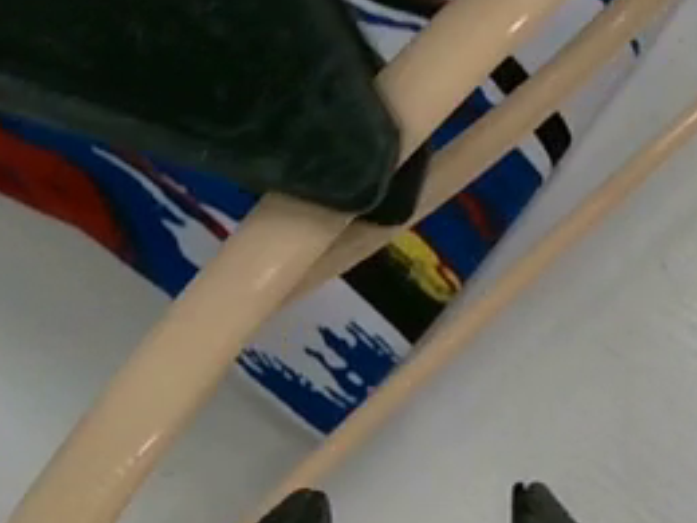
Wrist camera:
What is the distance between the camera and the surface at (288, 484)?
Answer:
293 mm.
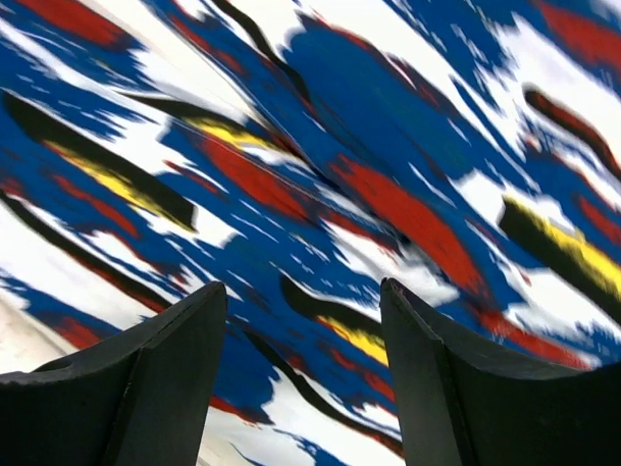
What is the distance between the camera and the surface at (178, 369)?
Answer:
98 mm.
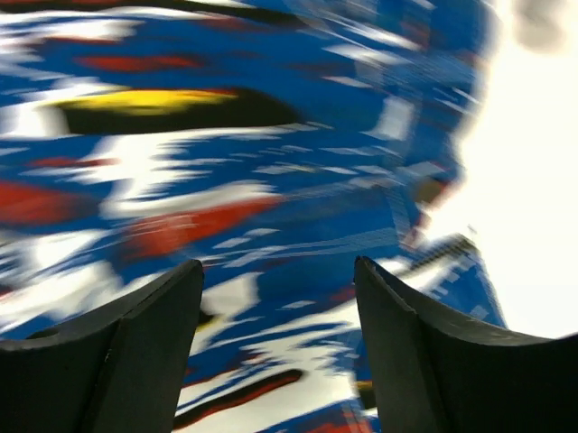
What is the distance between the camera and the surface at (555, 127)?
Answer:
223 mm.
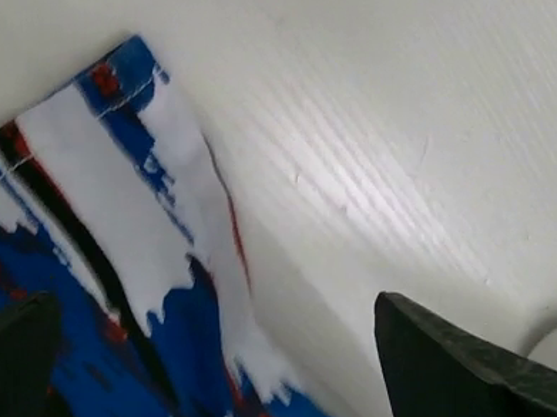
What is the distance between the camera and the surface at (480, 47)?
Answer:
230 mm.
